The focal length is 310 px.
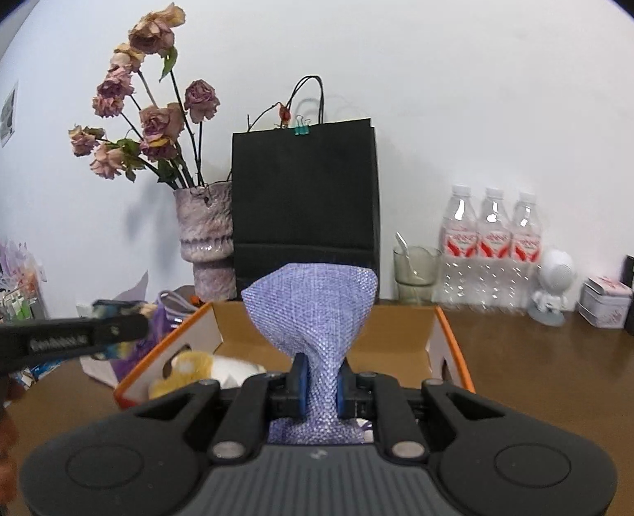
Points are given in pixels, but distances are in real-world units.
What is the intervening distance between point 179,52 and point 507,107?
74.6 centimetres

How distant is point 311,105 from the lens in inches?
21.52

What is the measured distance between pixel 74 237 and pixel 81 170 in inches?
10.68

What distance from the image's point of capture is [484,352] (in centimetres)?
38.6

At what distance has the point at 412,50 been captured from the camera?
0.457 meters

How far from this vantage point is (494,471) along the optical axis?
0.040 m

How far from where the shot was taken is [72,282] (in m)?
1.005

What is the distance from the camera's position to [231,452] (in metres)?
0.052

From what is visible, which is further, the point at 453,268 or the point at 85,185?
the point at 85,185

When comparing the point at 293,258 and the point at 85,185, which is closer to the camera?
the point at 293,258

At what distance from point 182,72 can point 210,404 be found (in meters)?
0.788

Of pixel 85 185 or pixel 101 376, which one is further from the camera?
pixel 85 185

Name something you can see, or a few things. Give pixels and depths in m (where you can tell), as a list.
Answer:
- glass cup [415, 271]
- lavender woven pouch [319, 308]
- brown table [545, 373]: 0.314 m
- orange-edged box [401, 332]: 0.397 m
- tin [606, 299]
- white figurine [555, 285]: 0.426 m

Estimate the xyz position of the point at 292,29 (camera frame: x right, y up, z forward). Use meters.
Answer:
(-0.052, 0.481, 0.505)

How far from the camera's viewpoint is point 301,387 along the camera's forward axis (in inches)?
3.66

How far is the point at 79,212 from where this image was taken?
86.8 cm

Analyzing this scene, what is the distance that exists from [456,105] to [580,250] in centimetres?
38.0

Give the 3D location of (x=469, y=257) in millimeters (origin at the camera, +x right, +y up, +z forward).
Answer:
(263, 6, 484)
